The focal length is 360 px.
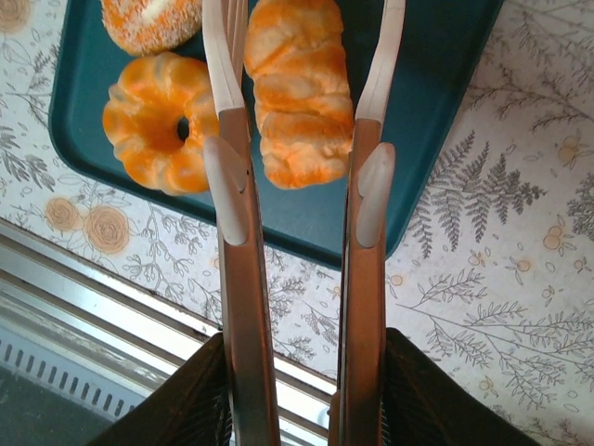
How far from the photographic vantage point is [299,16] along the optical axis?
7.70 inches

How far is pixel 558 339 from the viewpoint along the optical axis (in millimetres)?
258

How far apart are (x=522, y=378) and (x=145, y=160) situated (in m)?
0.306

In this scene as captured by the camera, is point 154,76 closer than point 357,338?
No

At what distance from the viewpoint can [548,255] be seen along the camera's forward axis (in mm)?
248

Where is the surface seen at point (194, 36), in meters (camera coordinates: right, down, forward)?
(-0.070, -0.128, 0.242)

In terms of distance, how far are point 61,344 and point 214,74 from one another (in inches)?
12.33

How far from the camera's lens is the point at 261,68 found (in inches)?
8.10

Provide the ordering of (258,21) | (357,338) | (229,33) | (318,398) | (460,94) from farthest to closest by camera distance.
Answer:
1. (318,398)
2. (460,94)
3. (258,21)
4. (229,33)
5. (357,338)

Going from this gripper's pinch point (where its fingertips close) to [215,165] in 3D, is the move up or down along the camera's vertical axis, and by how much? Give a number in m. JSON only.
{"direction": "up", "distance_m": 0.045}

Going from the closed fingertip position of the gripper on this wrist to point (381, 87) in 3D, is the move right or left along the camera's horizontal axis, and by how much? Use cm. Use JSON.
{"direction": "right", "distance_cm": 2.1}

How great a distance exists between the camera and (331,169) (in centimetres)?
21.4

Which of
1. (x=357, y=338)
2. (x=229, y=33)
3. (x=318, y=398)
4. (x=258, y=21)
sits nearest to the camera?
(x=357, y=338)

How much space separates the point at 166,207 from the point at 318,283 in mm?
125

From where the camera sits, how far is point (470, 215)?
0.820 ft

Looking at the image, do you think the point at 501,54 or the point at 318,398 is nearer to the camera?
the point at 501,54

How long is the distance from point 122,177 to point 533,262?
0.305 meters

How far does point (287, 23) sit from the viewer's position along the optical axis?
19.6 cm

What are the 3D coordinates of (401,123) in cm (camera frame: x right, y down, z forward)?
(6.9, -6.9, 24.0)

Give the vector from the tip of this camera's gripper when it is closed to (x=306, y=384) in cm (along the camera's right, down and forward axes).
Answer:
(0.5, 9.4, 19.2)

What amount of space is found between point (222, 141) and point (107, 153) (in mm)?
234

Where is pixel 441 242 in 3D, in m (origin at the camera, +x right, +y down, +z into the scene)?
(0.101, 0.011, 0.256)

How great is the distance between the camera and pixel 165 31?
0.212m

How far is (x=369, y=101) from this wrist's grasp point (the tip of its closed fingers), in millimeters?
67

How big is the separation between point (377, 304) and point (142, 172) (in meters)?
0.188

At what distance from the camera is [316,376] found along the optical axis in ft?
0.939

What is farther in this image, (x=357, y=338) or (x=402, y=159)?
(x=402, y=159)
